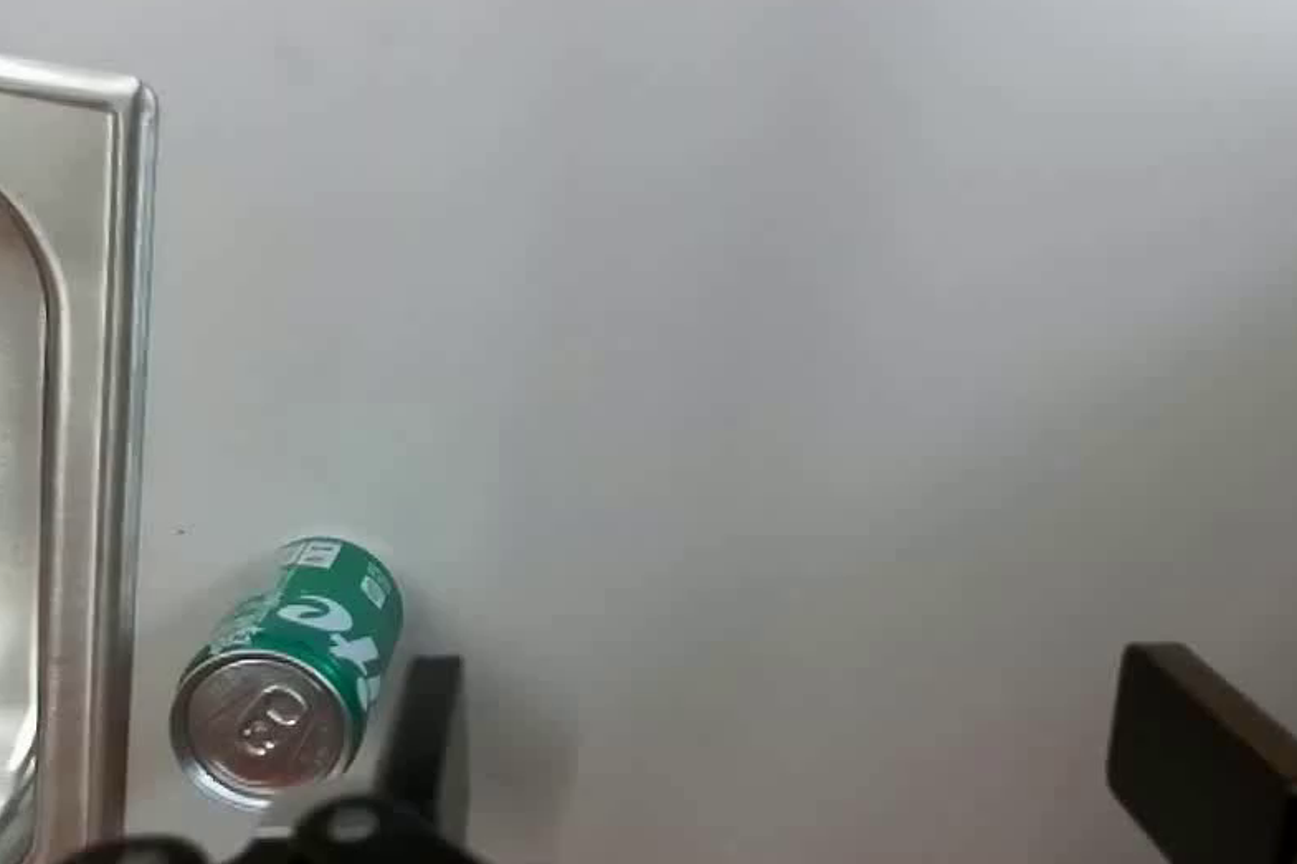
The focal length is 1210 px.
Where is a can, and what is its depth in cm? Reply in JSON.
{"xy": [283, 676], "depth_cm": 35.5}
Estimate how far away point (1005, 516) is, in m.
0.436
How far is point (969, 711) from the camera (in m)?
0.461
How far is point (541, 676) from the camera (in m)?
0.461
